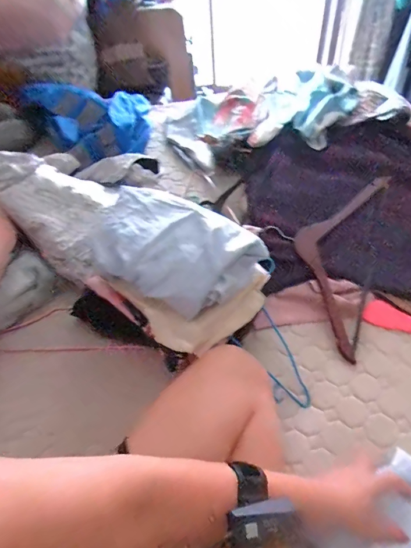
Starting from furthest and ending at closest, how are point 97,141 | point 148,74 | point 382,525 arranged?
point 148,74 → point 97,141 → point 382,525

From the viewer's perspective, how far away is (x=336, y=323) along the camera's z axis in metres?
0.67

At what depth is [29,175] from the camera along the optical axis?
0.75 meters

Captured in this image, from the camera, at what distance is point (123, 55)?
51.58 inches

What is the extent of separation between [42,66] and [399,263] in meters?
1.35

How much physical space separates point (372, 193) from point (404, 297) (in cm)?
23.6

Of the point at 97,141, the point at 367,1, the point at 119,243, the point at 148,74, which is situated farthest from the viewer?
the point at 367,1

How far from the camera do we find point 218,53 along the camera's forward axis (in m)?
2.38

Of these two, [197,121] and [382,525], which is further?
[197,121]

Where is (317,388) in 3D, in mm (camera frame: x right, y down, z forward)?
(193, 198, 604)

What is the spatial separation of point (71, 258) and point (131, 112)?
583 millimetres

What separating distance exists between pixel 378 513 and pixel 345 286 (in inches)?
15.21

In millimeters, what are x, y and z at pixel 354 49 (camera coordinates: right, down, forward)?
(986, -1491, 2331)

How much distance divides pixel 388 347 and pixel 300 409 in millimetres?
201

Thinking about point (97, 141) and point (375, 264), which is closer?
point (375, 264)

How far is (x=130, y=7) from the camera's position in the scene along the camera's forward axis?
1.48 meters

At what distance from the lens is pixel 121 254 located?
563mm

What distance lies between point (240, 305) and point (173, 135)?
0.78 meters

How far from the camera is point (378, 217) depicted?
0.76 meters

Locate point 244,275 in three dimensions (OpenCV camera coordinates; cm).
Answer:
(6.2, 0.2, 56.3)

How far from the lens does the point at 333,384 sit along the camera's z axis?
60.8 centimetres

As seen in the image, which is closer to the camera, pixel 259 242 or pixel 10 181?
pixel 259 242

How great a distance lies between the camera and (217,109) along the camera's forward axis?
1256mm
